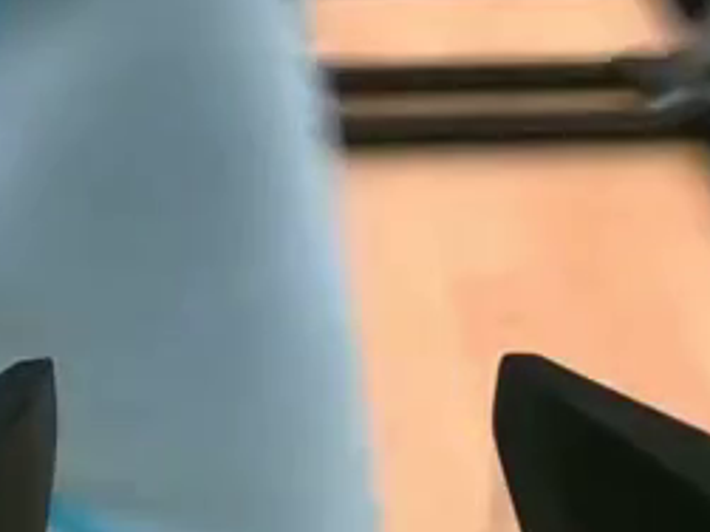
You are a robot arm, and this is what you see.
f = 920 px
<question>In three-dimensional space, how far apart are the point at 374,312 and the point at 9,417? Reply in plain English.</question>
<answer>I get 0.495 metres.</answer>
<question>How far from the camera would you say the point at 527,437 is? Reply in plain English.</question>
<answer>0.104 metres.</answer>
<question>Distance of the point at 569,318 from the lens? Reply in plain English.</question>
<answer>0.595 metres from the camera.</answer>
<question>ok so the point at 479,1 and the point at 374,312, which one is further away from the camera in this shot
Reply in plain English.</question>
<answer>The point at 479,1, I'd say.</answer>
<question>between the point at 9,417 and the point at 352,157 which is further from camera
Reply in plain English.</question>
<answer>The farther one is the point at 352,157.</answer>
